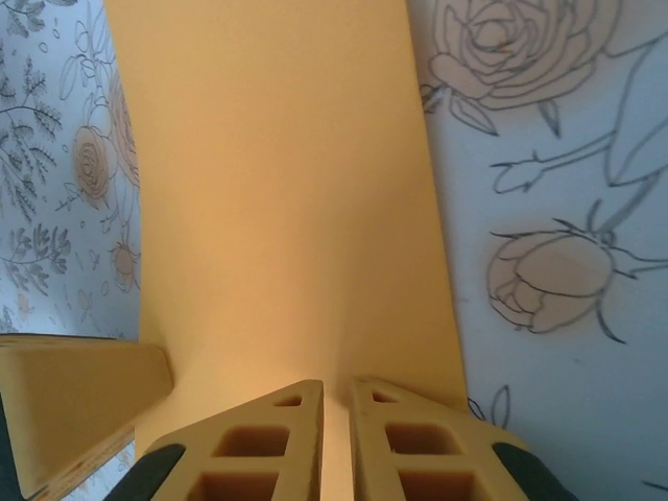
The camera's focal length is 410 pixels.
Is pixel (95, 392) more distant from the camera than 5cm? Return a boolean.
True
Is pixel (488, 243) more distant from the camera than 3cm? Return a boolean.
True
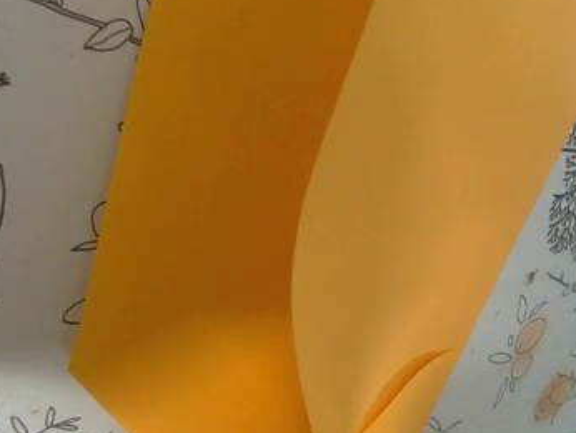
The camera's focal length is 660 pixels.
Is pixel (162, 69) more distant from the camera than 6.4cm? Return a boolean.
True
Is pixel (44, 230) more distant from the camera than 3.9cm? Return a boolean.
True
